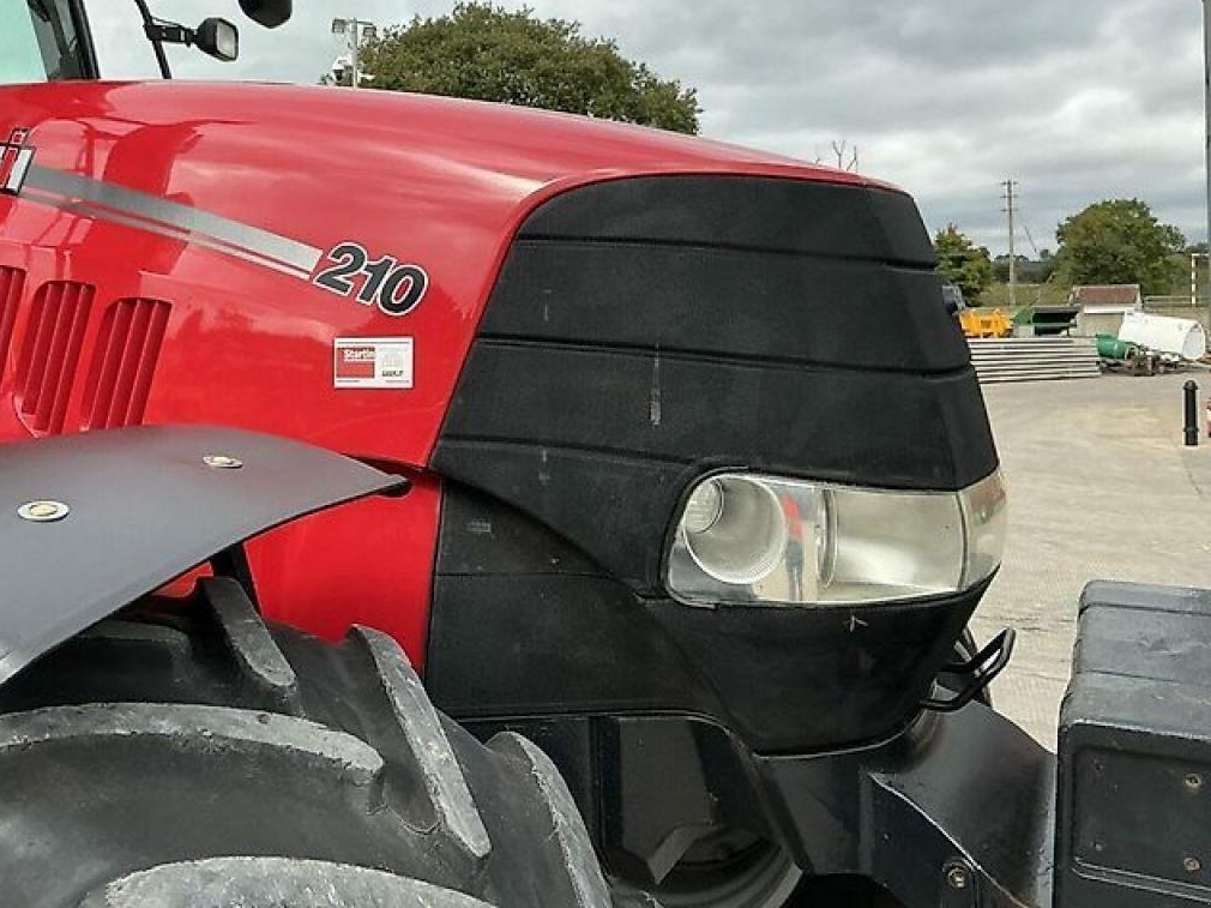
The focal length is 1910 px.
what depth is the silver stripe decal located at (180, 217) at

Roughly 326.5 centimeters from the viewpoint.

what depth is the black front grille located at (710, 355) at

Roughly 299.0 centimeters from the viewpoint.

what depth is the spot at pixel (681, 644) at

Roughly 298.4 centimeters from the viewpoint.

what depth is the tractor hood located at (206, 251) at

Roughly 322.8 centimeters from the viewpoint.

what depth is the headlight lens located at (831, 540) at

Roughly 299.2 centimeters from the viewpoint.

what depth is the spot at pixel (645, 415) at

Roughly 298.0 centimeters from the viewpoint.

